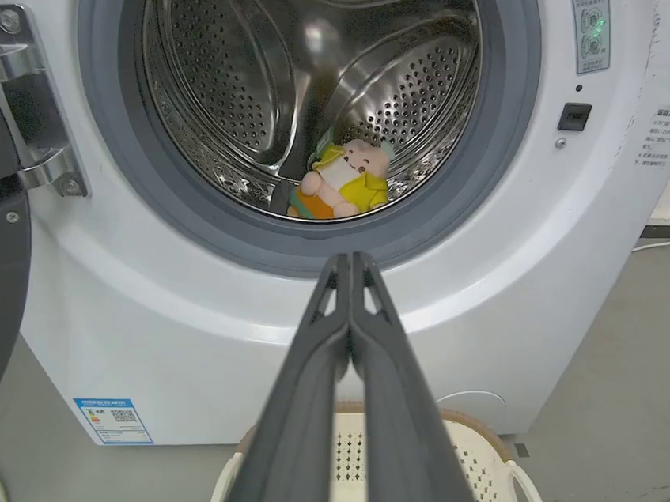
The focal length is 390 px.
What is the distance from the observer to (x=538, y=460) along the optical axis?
0.548m

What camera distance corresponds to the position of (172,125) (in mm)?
407

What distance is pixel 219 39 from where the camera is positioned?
2.013 ft

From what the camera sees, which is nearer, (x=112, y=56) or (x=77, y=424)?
(x=112, y=56)

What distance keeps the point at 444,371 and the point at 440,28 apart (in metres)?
0.522

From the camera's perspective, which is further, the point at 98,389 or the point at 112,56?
the point at 98,389

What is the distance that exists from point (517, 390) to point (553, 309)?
0.476 feet

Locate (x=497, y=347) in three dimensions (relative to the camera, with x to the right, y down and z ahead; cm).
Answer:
(18.4, 11.0, 43.1)

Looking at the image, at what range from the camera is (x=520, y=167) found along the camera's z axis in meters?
0.325

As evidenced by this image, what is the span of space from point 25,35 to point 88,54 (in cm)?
4.0

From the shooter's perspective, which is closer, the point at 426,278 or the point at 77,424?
the point at 426,278

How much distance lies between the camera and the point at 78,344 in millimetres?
418

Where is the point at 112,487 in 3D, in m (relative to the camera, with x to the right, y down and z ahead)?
(-0.296, 0.316, 0.529)

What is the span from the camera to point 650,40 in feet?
0.813

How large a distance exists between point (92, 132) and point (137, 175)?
4.4 cm

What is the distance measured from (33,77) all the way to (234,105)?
413 mm

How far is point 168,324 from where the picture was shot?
40.3cm

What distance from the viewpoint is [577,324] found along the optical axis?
1.348ft

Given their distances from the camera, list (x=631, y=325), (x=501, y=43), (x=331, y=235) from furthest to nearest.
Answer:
(x=631, y=325), (x=331, y=235), (x=501, y=43)

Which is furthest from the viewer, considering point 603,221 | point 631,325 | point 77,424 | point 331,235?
point 631,325

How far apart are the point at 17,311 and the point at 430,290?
35.5cm

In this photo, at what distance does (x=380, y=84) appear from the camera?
2.143 feet

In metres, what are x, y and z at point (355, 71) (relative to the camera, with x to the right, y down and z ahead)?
(0.034, -0.300, 0.640)
